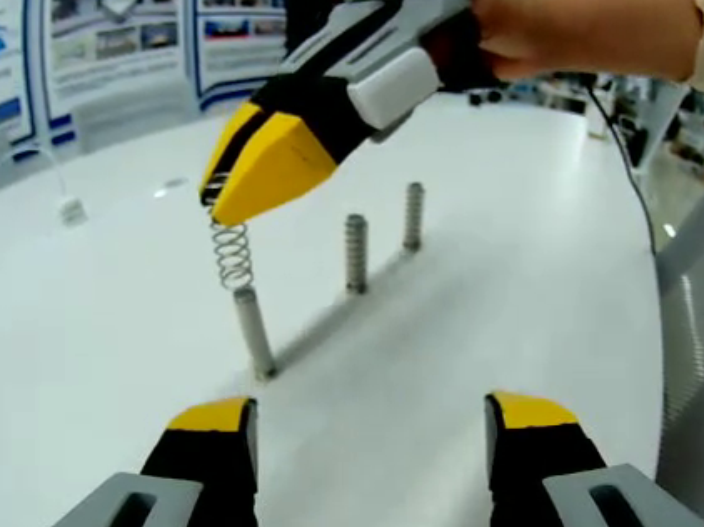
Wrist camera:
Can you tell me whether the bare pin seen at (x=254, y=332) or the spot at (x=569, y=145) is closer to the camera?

Closer: the bare pin seen at (x=254, y=332)

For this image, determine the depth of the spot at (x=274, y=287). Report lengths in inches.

Close to 10.2 in.

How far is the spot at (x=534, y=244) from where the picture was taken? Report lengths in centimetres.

30.5 cm or so.

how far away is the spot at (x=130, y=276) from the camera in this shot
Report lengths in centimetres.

That's 26.9 cm.

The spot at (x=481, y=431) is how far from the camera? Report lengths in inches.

6.0 in from the camera.

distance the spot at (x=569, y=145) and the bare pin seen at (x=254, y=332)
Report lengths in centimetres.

I get 82.0 cm.

